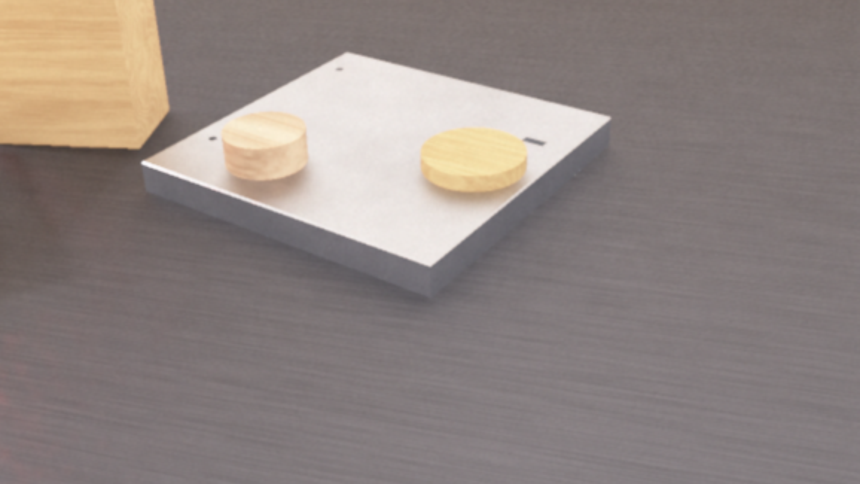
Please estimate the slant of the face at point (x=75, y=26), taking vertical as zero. 0 deg
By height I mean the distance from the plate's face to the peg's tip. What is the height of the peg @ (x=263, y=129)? 1.4 cm
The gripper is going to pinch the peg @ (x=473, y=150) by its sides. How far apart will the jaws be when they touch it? 4.3 cm
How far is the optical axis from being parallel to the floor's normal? 58 deg
